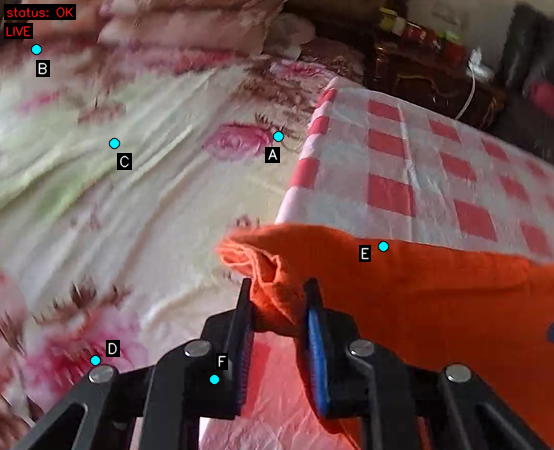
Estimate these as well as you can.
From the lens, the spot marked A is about 24.5 inches away.
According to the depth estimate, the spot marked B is 37.5 inches from the camera.
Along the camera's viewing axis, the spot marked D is 11.4 inches out.
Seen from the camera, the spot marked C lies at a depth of 21.2 inches.
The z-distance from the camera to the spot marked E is 10.9 inches.
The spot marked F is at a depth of 3.0 inches.
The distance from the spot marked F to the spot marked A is 23.2 inches.
